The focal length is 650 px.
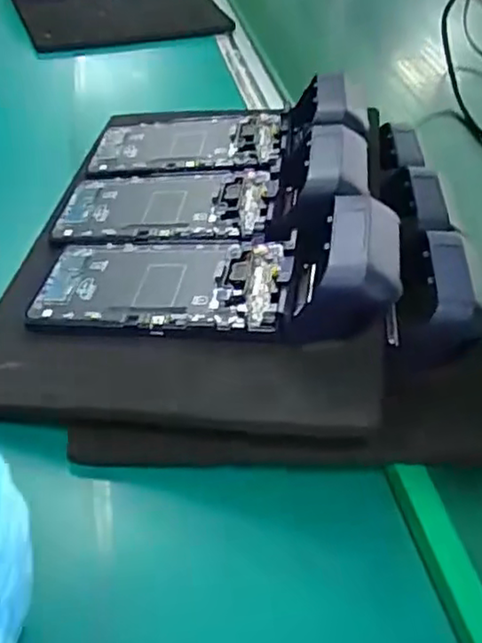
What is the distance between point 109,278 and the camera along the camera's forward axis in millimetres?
412

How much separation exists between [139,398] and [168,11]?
672 millimetres

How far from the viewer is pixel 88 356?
0.381m

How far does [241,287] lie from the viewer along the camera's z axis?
38.2cm

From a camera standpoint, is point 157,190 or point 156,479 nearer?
point 156,479

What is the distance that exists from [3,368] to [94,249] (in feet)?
0.334

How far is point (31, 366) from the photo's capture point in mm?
380

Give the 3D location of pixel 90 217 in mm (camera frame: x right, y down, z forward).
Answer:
(-109, -75, 466)

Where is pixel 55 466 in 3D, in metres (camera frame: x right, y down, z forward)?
(-0.102, 0.079, 0.363)

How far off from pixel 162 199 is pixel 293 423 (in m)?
0.210

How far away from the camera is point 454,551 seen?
0.334 metres

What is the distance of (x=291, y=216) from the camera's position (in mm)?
409

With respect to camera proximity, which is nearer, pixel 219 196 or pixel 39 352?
pixel 39 352

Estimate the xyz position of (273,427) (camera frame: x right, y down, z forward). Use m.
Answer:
(0.016, 0.054, 0.336)

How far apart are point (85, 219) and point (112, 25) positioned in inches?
19.28

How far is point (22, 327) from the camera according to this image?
40.1 cm

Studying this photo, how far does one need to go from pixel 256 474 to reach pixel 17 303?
187mm

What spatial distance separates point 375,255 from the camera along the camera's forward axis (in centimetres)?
34.2

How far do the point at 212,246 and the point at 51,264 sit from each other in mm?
111

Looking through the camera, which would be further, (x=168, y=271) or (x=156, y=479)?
(x=168, y=271)

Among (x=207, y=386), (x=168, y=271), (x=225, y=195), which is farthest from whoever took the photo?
(x=225, y=195)

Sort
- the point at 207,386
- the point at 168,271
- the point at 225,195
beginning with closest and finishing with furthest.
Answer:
the point at 207,386 < the point at 168,271 < the point at 225,195

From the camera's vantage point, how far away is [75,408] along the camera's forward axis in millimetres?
356
